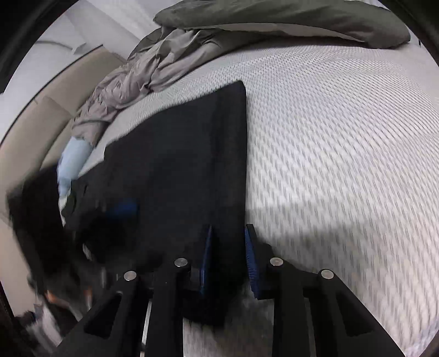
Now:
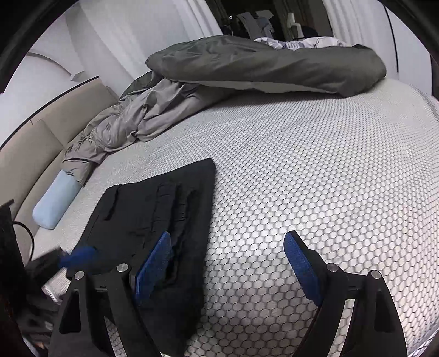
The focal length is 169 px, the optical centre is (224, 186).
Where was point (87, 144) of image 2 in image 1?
[97, 106]
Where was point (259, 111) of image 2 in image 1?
[286, 51]
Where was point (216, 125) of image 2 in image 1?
[239, 64]
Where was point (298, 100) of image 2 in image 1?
[326, 44]
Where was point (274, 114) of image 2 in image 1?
[303, 53]
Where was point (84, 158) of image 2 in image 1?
[95, 120]
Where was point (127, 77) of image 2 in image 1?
[133, 39]
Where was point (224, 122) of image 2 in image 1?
[249, 61]
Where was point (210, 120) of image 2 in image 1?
[231, 61]
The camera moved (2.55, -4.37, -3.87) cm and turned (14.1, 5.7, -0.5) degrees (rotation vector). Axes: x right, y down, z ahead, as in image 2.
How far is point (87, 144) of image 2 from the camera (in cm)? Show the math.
Match in image 1: (97, 106)
Lens distortion: too large to triangulate
Estimated depth ≈ 68.3 cm
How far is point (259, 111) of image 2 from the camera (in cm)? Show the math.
Match in image 1: (286, 51)
Lens distortion: too large to triangulate
Estimated depth ≈ 40.8 cm
